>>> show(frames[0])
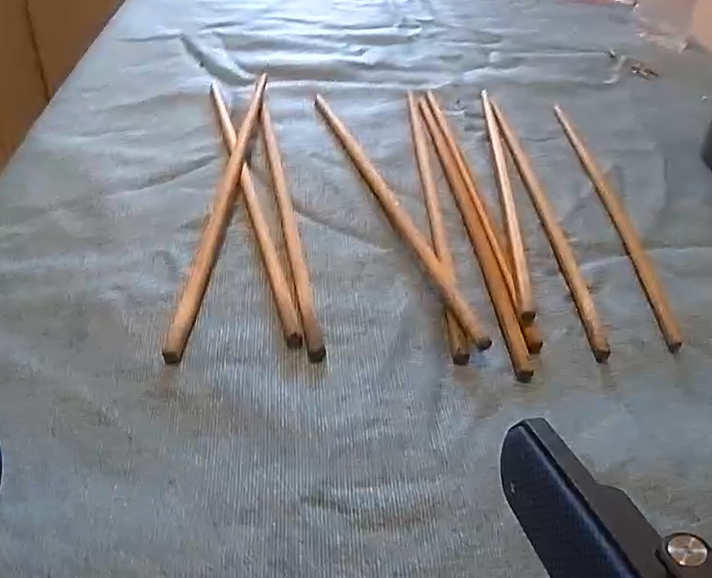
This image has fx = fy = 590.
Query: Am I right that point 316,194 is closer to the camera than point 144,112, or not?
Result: yes
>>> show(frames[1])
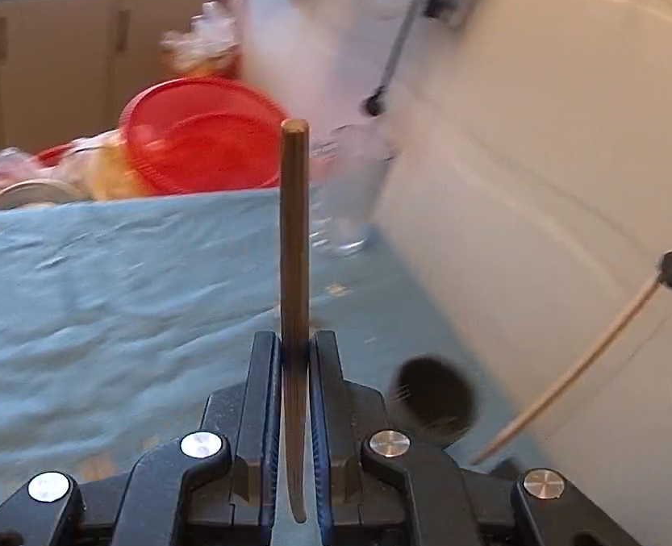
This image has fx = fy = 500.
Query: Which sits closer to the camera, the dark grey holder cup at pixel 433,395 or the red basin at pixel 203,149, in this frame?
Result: the dark grey holder cup
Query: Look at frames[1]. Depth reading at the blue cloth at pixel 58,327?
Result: approximately 0.437 meters
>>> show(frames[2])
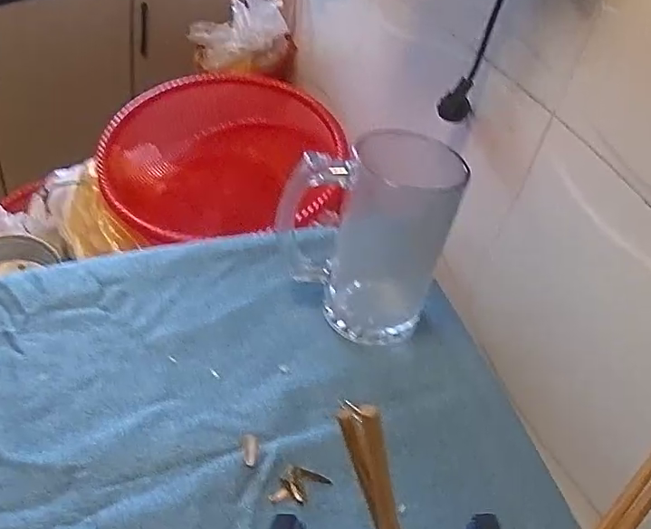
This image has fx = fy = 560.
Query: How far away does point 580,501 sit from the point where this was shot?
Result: approximately 0.484 meters
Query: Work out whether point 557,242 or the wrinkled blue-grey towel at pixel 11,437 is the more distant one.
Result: point 557,242
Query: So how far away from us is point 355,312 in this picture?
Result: approximately 0.429 meters
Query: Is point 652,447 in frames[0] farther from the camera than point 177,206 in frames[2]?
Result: no
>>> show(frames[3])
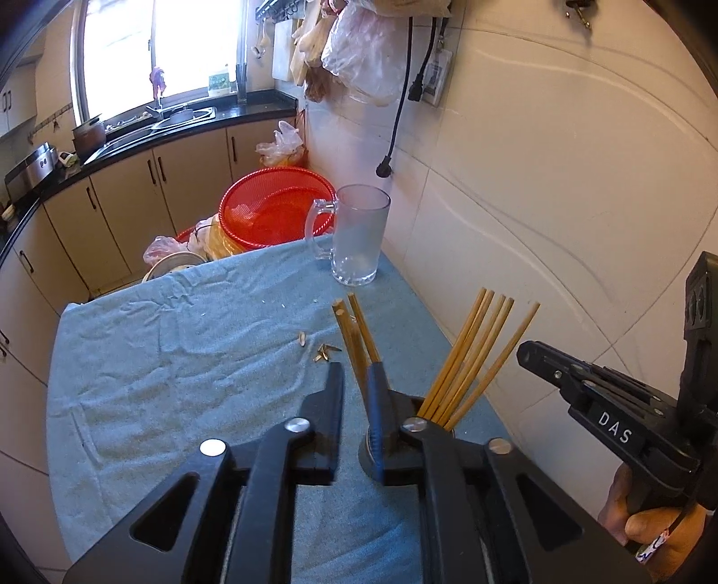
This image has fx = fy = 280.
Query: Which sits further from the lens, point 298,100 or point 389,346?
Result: point 298,100
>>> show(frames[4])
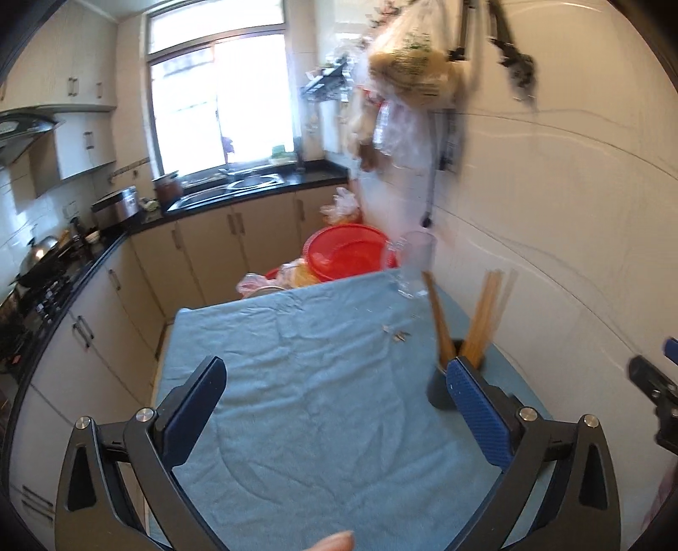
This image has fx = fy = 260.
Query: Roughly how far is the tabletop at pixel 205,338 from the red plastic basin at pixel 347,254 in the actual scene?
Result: approximately 0.708 meters
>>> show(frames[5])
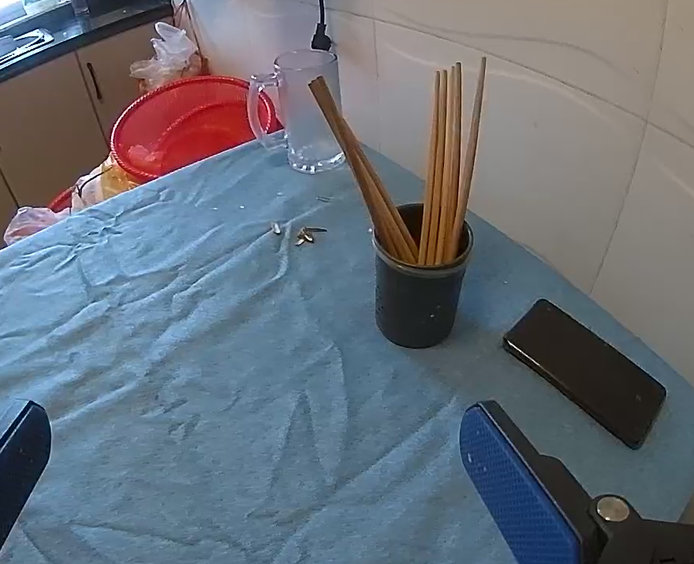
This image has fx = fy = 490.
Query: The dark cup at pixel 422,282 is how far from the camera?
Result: approximately 0.369 meters
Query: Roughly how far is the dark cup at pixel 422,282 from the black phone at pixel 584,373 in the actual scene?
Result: approximately 0.177 meters
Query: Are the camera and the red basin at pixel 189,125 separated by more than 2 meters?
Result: no
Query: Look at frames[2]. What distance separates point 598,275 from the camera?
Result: approximately 0.453 meters
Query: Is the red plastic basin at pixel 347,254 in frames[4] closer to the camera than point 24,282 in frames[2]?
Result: no
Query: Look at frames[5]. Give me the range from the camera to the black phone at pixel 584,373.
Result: approximately 0.389 meters
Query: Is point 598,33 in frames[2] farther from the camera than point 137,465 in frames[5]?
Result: yes
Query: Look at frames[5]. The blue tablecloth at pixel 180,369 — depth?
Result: approximately 0.410 meters
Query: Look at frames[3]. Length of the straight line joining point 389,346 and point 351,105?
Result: approximately 0.678 meters
